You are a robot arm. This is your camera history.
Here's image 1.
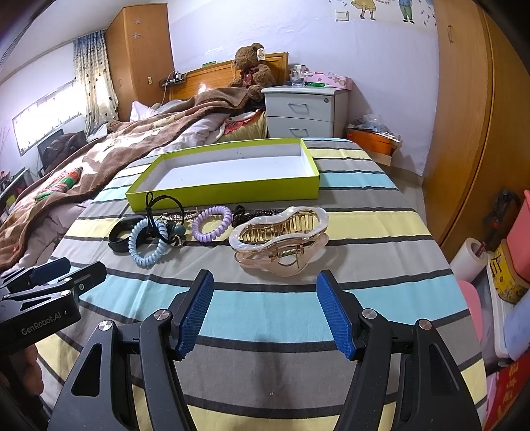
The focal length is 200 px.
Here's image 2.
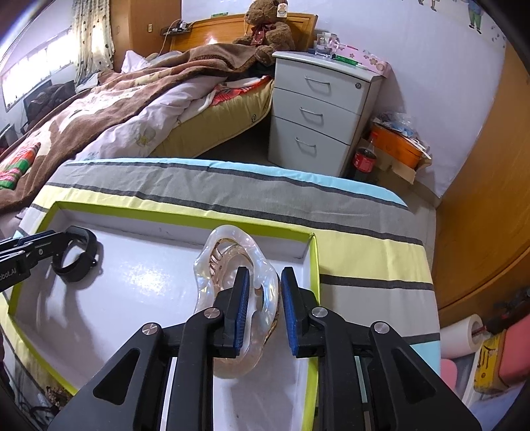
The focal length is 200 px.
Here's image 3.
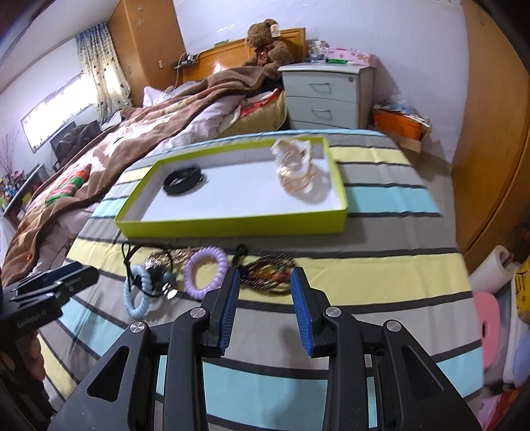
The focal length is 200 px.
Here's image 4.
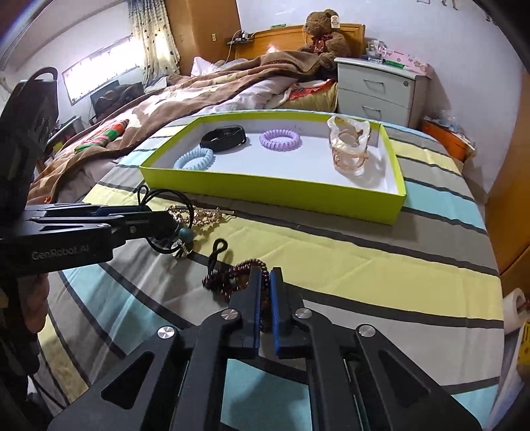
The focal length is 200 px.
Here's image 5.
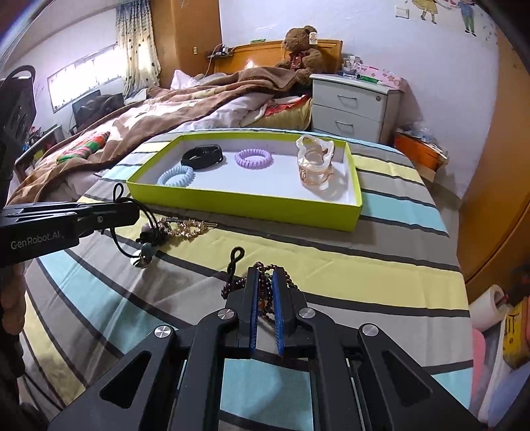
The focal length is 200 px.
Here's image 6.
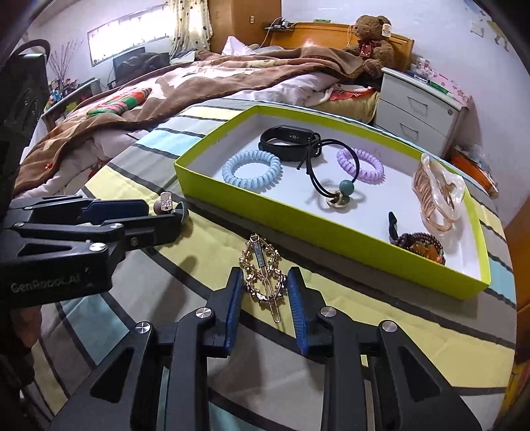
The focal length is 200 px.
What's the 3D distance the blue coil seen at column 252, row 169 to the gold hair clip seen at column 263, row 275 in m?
0.105
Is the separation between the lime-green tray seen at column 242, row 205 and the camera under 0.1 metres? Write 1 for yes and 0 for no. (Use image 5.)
0
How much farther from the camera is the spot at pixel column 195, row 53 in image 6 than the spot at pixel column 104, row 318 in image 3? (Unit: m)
1.475
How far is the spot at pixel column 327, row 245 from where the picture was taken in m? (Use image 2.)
0.166
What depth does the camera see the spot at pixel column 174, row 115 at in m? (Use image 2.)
0.507
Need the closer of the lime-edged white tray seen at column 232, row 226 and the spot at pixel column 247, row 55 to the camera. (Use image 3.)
lime-edged white tray seen at column 232, row 226
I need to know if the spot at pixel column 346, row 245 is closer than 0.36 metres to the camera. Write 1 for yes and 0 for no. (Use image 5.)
1
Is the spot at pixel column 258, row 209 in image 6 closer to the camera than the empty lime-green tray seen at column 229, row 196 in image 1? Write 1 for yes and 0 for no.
1
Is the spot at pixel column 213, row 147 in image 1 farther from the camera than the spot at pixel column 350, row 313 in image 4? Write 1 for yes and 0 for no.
1
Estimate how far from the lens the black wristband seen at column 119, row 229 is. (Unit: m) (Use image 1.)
0.231
